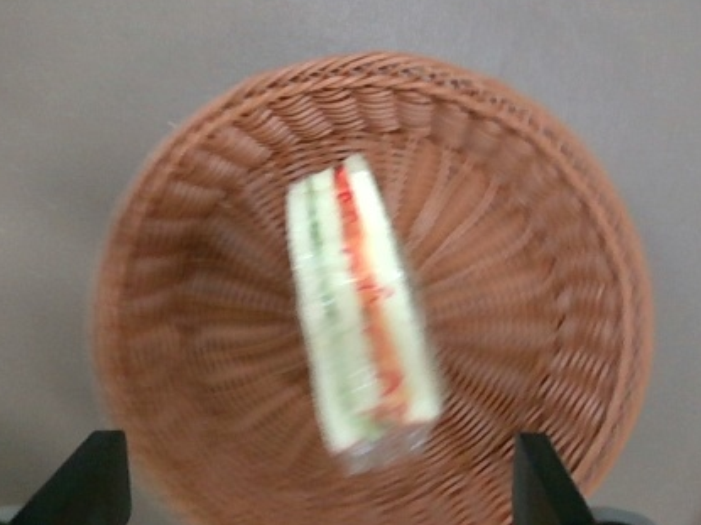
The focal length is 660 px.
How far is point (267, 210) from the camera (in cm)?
37.2
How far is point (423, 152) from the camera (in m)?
0.37
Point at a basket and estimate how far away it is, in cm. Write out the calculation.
Pixel: (510, 223)
Edge pixels: (168, 502), (575, 140)
Size in pixels = √((575 − 168)² + (502 − 140)²) = 545 px
Real size ≈ 28.7 cm
Distance = focal length × real size ÷ size in pixels = 660 × 28.7 ÷ 545 = 34.8 cm
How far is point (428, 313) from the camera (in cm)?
37.9
